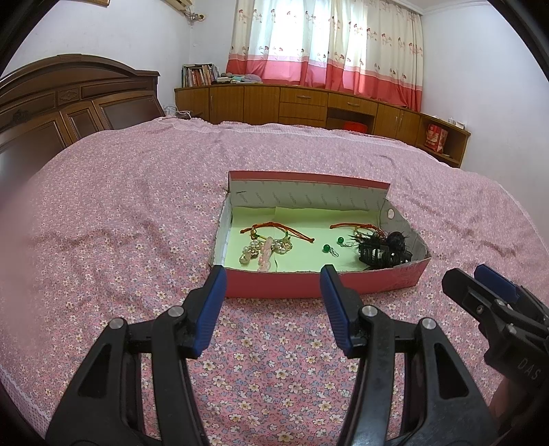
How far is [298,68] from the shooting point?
6.680ft

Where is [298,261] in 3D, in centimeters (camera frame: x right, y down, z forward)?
(3.6, 5.6, 27.3)

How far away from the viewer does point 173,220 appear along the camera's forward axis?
32.3cm

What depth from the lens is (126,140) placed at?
0.564m

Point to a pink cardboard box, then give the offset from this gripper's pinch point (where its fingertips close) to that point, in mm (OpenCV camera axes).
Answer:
[309,285], offset (39, 33, 77)

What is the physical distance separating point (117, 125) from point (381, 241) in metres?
1.377

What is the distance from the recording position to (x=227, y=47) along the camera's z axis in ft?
6.085

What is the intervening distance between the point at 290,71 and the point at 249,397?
2.730 meters

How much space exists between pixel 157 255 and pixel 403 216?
37.7cm

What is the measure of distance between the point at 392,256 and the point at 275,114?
211.4 cm

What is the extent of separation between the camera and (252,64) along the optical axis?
199.5 cm

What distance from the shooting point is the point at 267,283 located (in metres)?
0.204

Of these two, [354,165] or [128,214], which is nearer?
[128,214]

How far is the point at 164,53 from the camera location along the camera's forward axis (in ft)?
4.533

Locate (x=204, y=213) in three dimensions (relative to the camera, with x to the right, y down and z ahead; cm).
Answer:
(-11.5, -1.0, 35.1)

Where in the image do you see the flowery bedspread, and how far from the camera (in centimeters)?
(120, 223), 29.9 centimeters

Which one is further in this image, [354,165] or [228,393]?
[354,165]

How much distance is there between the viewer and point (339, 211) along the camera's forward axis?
345mm

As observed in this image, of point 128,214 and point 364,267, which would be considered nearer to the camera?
point 364,267
